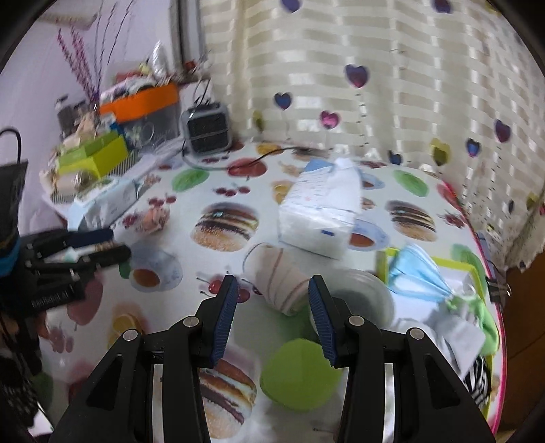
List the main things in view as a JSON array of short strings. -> ["patterned tablecloth", "patterned fabric backdrop", "green bin with white and light blue items", "white box-like object", "crumpled pale item", "grey rounded object", "green rounded object", "small dark device with a cable", "stacked items with green and orange parts", "black gripper parts"]
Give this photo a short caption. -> Cluttered table with a patterned cloth
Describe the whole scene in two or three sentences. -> A table covered with a white cloth printed with colourful round shapes and dark swirls holds a scatter of items, including a crumpled pale item in the middle and a green bin of white and light blue things on the right. Similar patterned fabric hangs behind the table. Black gripper parts reach in from the bottom and left edges.
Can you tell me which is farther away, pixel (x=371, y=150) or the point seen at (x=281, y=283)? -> pixel (x=371, y=150)
